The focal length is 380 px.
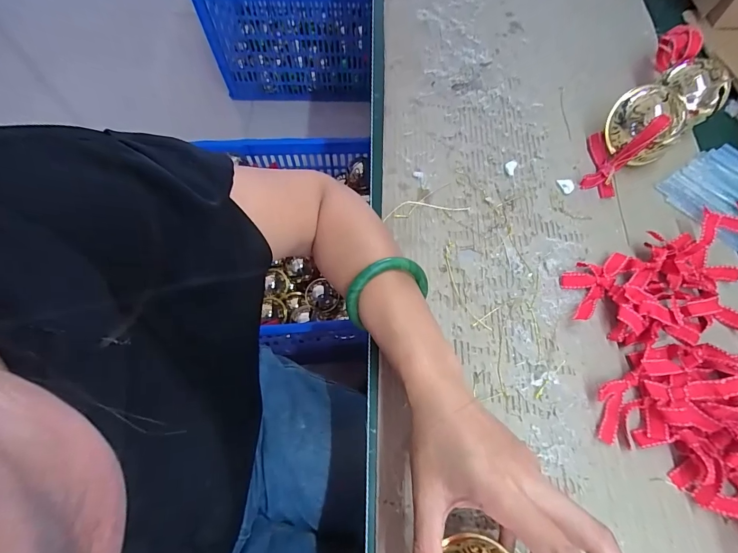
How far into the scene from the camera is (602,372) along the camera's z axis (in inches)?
13.90

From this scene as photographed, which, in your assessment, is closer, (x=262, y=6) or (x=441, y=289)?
(x=441, y=289)

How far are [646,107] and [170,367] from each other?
1.652ft

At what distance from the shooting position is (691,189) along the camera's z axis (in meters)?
0.425

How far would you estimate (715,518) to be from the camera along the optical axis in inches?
12.16

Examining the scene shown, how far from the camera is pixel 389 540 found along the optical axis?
0.305 m

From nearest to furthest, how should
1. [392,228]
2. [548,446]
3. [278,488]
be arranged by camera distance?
[548,446], [392,228], [278,488]

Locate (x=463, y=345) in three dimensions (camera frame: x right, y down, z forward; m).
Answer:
(0.092, 0.067, 0.365)

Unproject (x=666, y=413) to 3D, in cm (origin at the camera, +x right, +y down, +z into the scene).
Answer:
(25.6, 11.8, 31.8)

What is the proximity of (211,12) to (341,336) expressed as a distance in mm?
1168

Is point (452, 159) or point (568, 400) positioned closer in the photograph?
point (568, 400)

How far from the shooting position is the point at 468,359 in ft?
1.181

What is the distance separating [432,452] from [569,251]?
0.877 feet

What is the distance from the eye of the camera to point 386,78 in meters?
0.485

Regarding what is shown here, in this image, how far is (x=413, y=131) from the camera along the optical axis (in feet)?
1.516

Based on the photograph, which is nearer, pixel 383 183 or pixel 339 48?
pixel 383 183

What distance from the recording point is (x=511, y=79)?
1.602ft

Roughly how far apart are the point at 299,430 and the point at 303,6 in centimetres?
142.1

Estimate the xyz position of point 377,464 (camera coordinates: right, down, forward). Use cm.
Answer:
(0.8, 16.4, 33.1)

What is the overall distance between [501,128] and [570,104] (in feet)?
0.336

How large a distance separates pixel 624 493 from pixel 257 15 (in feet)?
5.111

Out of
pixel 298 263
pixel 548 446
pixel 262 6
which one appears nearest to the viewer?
pixel 548 446

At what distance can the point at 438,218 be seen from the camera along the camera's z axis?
416mm
